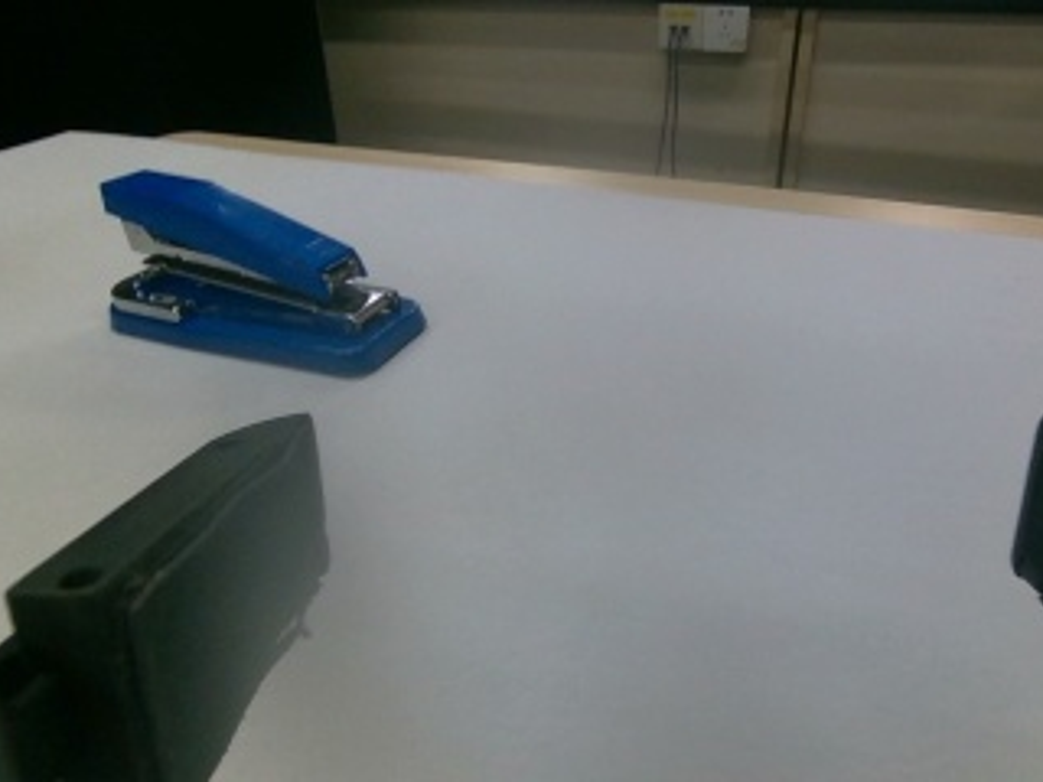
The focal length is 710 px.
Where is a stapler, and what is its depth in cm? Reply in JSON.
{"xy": [249, 288], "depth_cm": 27.6}
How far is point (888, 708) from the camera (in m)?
0.153
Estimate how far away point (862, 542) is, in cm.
19.2
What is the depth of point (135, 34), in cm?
92.5
